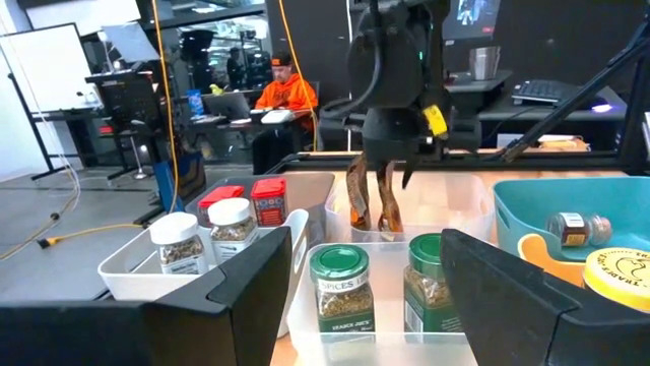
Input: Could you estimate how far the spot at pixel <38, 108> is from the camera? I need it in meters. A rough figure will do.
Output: 3.3 m
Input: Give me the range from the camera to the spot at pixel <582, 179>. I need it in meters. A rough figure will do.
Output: 0.4 m
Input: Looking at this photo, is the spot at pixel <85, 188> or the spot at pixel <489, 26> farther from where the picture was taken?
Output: the spot at pixel <85, 188>
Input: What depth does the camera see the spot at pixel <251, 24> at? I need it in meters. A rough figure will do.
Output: 3.3 m
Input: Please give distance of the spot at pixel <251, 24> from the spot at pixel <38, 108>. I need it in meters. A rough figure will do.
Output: 2.3 m
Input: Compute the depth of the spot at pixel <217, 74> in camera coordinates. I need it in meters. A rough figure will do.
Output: 3.5 m
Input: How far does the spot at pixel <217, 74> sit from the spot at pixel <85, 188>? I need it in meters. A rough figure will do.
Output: 2.0 m
